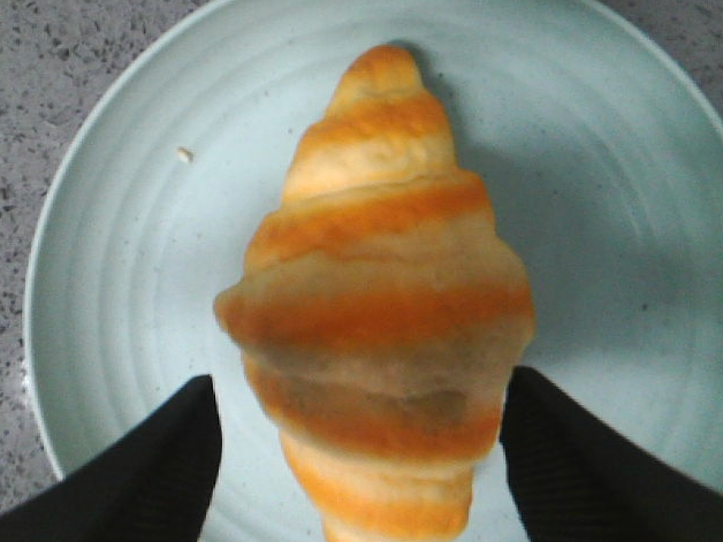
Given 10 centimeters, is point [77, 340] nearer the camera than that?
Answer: No.
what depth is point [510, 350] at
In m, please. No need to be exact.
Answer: ~0.14 meters.
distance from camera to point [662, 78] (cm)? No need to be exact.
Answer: ~15 centimeters.
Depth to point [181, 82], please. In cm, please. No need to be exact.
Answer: ~16 centimeters.
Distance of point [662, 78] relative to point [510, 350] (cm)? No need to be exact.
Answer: ~8 centimeters.
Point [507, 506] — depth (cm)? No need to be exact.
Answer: ~19 centimeters.
